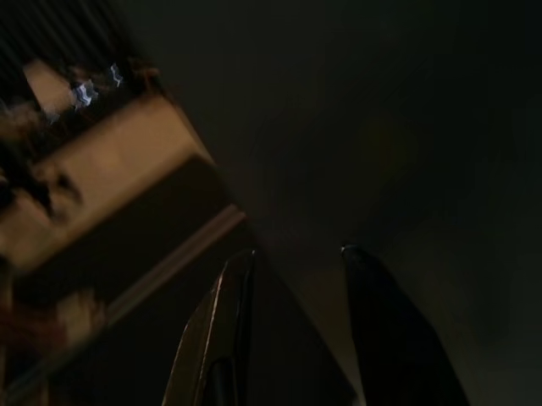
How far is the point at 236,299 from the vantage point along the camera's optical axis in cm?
7.9

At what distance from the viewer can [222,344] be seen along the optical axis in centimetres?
6.8

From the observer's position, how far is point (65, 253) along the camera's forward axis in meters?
0.849

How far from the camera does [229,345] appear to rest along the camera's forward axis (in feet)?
0.225

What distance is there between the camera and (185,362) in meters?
0.067

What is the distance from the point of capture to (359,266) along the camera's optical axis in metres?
0.091

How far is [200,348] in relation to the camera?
2.66 inches

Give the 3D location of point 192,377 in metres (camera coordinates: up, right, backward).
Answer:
(-0.033, -0.015, -0.063)

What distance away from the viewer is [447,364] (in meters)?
0.066

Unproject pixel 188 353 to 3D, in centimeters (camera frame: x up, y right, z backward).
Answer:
(-3.1, -1.7, -6.8)

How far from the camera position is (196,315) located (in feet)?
0.251
